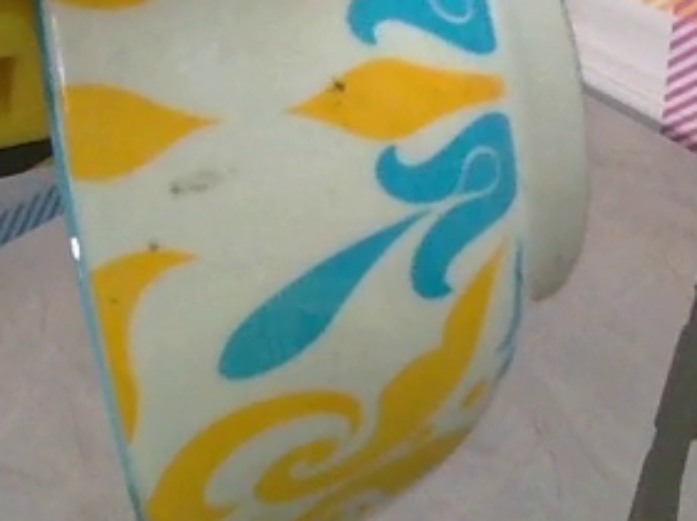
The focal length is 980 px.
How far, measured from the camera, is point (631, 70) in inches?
24.65

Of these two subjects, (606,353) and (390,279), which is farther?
(606,353)

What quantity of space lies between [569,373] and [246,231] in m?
0.440

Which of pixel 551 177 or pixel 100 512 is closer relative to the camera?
pixel 551 177

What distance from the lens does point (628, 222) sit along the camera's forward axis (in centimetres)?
56.6

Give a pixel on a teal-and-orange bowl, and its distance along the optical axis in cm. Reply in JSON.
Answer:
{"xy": [301, 284], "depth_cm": 7.9}

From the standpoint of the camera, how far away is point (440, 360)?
90 millimetres

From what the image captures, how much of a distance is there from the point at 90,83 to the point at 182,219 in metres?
0.012

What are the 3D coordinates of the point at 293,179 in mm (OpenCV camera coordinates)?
(-4, -7, 78)

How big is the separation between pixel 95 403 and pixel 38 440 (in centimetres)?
3.5

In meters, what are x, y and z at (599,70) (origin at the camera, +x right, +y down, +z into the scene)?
(0.167, -0.127, 0.651)

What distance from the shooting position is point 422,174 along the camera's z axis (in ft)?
0.274

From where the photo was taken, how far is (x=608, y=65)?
2.103 ft

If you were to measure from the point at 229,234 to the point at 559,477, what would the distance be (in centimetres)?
40.7

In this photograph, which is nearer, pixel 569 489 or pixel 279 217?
pixel 279 217

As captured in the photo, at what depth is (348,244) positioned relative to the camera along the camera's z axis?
0.263 feet

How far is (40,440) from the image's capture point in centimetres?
51.4

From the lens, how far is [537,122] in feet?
0.311
